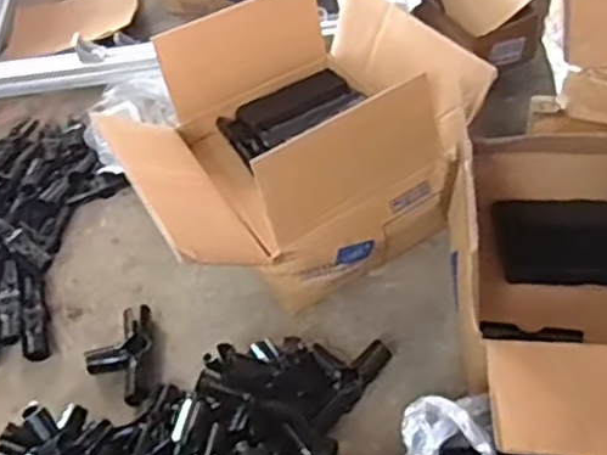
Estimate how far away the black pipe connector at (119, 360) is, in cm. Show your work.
Opposite edges: (130, 307), (130, 406)
Physical span ~ 12.8 cm
Span in the image = 406 - 307 = 99 px
Focal length ~ 760 px
Depth = focal length * physical span / span in the image = 760 * 12.8 / 99 = 98.3 cm
